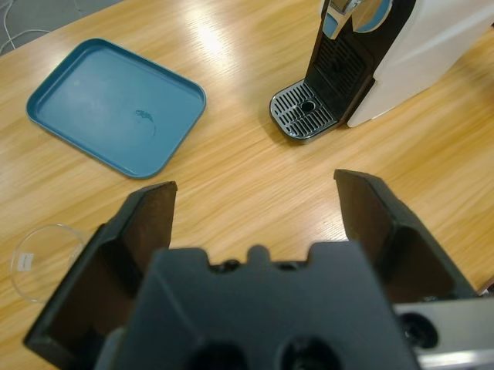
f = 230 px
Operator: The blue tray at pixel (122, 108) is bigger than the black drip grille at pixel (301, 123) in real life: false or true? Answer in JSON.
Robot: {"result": "true"}
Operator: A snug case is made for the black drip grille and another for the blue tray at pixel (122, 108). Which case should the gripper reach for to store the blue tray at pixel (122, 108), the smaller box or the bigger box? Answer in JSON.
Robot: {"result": "the bigger box"}
